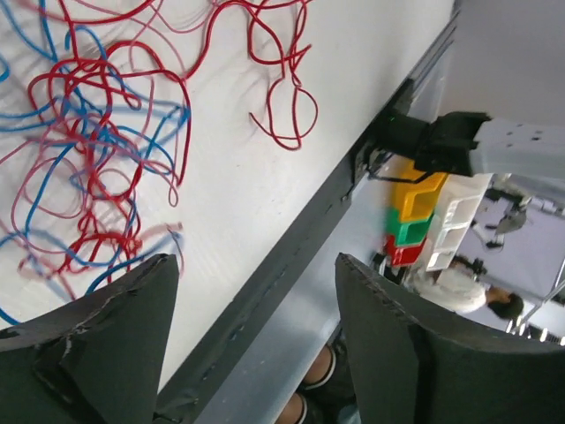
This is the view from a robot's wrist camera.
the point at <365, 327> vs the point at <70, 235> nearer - the point at <365, 327>
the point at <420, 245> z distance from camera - 108.7 cm
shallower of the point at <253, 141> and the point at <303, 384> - the point at <253, 141>
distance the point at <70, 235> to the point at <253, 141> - 17.7 cm
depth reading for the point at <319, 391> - 106.8 cm
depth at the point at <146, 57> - 21.9 cm
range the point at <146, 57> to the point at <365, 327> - 19.8 cm
